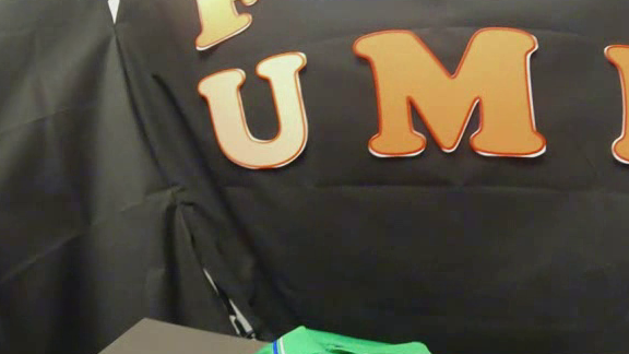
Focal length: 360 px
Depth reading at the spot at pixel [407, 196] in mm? Approximately 819 millimeters
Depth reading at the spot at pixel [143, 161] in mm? Approximately 1016 millimeters
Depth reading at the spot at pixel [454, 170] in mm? Approximately 759 millimeters
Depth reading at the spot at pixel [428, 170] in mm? Approximately 784 millimeters
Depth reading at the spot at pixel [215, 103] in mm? Approximately 972 millimeters
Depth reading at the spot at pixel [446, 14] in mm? Approximately 685 millimeters
